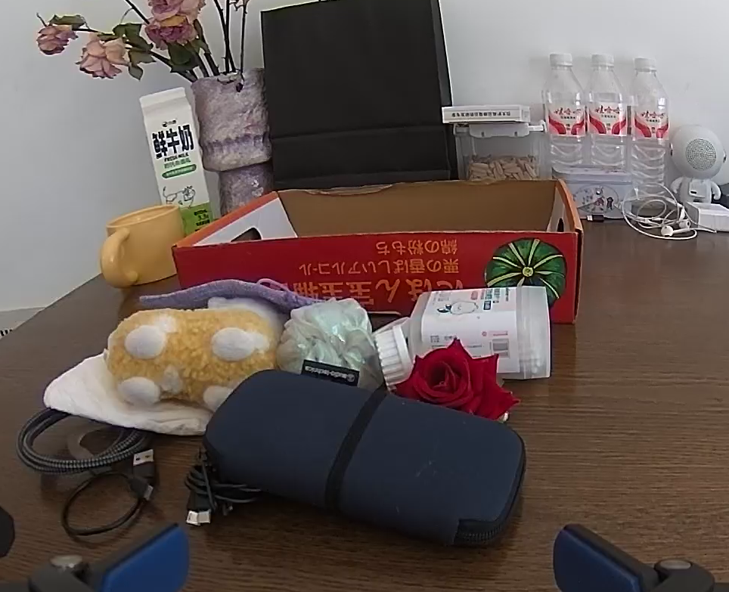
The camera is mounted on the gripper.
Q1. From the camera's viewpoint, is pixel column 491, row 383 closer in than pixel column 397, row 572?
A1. No.

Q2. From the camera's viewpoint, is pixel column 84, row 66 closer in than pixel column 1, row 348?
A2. No.

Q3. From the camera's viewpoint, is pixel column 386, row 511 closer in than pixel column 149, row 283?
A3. Yes.

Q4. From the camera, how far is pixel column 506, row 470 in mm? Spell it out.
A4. Two hundred seventeen millimetres.

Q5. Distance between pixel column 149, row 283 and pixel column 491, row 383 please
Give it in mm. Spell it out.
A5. Four hundred eighty-one millimetres.

